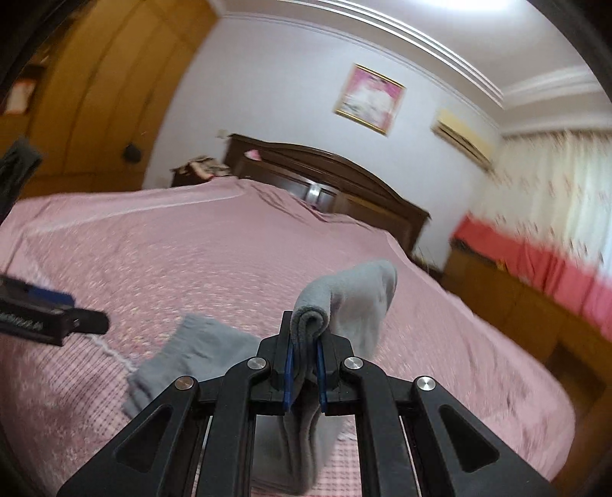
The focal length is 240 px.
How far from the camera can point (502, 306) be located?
4.367ft

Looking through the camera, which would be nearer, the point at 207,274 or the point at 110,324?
the point at 110,324

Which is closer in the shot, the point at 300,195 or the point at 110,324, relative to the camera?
the point at 110,324

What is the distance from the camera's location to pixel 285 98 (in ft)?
6.072

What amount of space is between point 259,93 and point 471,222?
2512 millimetres

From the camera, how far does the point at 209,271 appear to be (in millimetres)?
410

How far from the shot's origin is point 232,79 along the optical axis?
5.762ft

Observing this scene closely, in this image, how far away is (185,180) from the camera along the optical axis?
161.5 cm

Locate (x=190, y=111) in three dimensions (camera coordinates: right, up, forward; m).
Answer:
(-1.169, 1.459, 1.833)

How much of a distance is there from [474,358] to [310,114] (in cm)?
218.4

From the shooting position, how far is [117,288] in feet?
0.804

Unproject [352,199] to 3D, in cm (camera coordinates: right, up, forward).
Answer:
(41.0, 50.9, 204.0)

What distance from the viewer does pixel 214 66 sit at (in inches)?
66.31

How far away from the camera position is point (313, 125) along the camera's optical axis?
193.8cm

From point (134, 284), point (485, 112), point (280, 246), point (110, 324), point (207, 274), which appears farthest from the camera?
point (485, 112)

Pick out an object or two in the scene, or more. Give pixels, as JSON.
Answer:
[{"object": "soft grey knit pants", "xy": [344, 306]}]

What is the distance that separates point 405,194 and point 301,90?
142.8 cm

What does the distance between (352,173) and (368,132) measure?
45.1 cm
